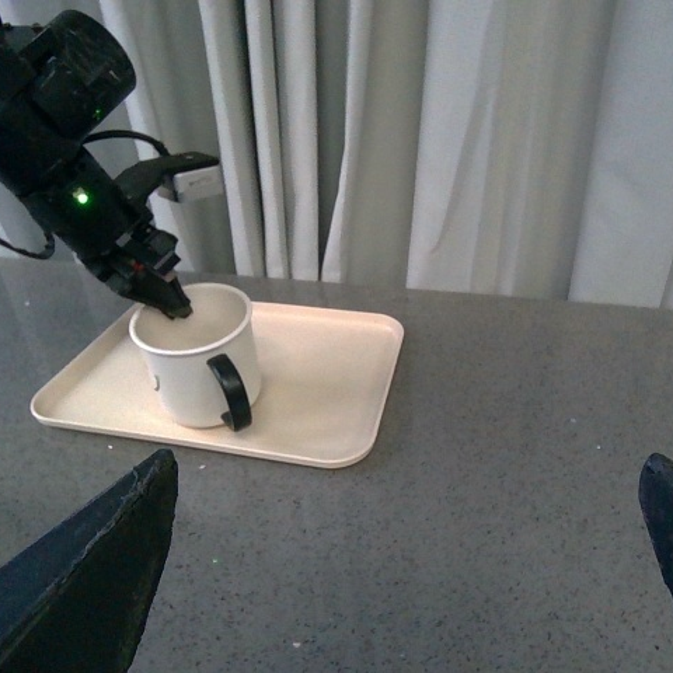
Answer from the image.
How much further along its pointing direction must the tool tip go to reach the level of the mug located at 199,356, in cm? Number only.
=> 27.7
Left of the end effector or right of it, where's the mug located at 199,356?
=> left
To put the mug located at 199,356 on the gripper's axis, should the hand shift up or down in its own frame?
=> down
